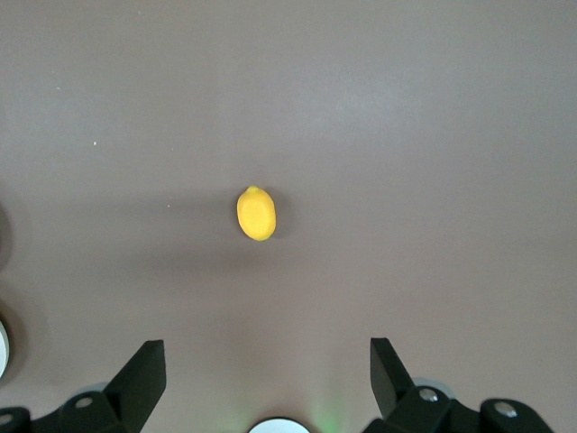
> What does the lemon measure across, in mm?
62 millimetres
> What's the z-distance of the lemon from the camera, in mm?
551 millimetres
